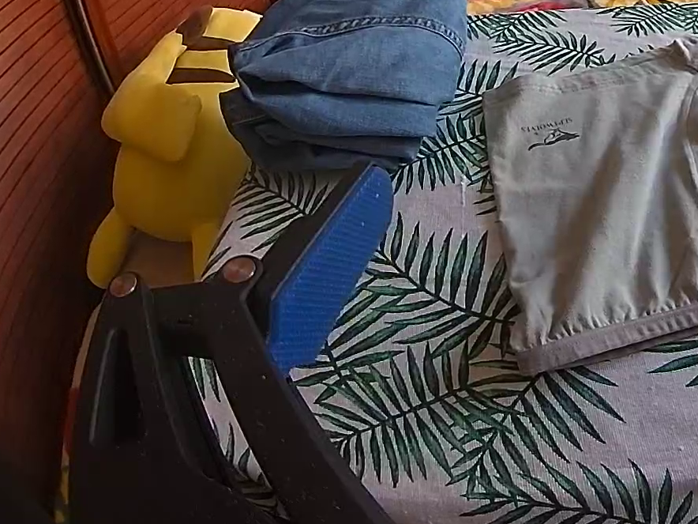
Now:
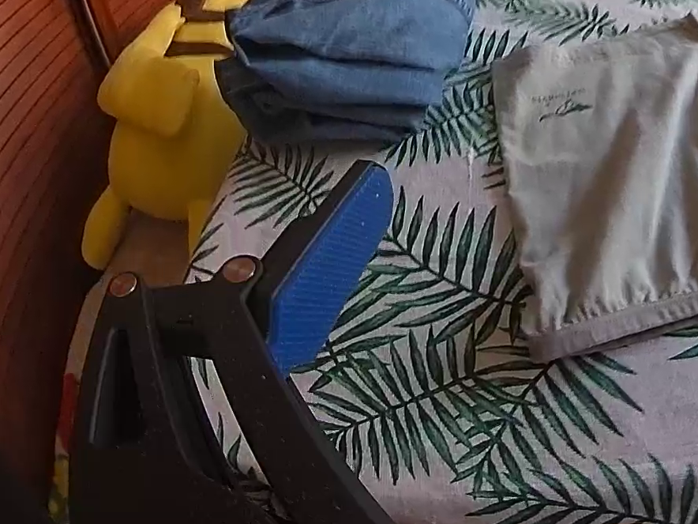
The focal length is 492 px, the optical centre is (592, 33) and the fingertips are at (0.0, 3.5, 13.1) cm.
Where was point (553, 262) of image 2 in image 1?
[540, 283]
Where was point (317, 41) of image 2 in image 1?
[317, 77]
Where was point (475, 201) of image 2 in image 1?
[468, 227]
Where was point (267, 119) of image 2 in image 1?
[270, 149]
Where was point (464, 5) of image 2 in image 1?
[457, 38]
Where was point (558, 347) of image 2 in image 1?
[544, 361]
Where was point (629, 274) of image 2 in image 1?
[611, 294]
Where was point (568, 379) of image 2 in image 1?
[554, 391]
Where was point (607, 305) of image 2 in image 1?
[589, 322]
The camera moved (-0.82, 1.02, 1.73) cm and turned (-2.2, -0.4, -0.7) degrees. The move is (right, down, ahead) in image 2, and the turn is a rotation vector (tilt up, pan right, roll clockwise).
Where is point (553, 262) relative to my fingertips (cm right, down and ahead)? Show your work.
In image 1: (540, 283)
Lens distortion: too large to triangulate
Depth by eye ≈ 22.3 cm
Right of the camera ≈ -1.9 cm
Down from the camera ≈ 11.3 cm
From the fingertips = (right, down, depth) - fingertips = (-1.9, 11.3, 22.3) - (0.0, 3.5, 13.1) = (-1.9, 7.8, 9.2) cm
Between the fingers? no
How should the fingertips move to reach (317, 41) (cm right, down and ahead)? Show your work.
In image 1: (317, 77)
Lens distortion: too large to triangulate
Depth by eye ≈ 25.7 cm
Right of the camera ≈ -16.2 cm
Down from the camera ≈ 0.5 cm
From the fingertips = (right, down, depth) - fingertips = (-16.2, 0.5, 25.7) - (0.0, 3.5, 13.1) = (-16.2, -3.0, 12.6) cm
Between the fingers? no
